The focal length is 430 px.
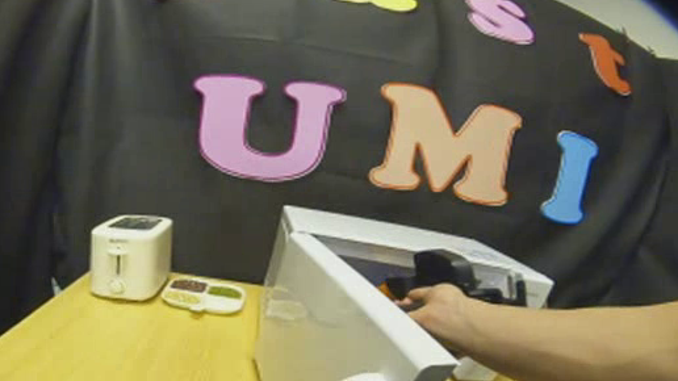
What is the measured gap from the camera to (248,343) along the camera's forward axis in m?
0.612

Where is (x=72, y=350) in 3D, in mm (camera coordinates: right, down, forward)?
(-332, 232, 419)

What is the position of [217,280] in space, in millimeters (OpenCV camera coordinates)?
(-267, 227, 882)

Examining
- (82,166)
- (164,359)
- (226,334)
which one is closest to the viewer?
(164,359)

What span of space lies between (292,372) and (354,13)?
81.8 centimetres

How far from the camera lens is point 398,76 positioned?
90.6 centimetres

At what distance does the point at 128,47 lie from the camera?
0.790 metres

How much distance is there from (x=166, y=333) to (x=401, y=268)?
1.211 ft

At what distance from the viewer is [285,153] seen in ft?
2.913

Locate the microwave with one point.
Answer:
(407, 246)

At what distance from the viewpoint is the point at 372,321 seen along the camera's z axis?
0.288m

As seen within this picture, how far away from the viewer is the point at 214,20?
83.3cm

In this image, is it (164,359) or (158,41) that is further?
(158,41)

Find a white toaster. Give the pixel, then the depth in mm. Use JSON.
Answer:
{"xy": [132, 258], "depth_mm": 624}

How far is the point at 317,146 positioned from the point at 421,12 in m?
0.461

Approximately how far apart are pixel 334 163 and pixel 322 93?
168 mm

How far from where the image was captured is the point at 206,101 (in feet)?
2.786

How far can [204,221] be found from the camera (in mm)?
883

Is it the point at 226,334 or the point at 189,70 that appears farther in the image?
the point at 189,70

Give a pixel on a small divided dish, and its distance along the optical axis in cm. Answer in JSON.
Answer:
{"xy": [205, 294], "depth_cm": 75.0}
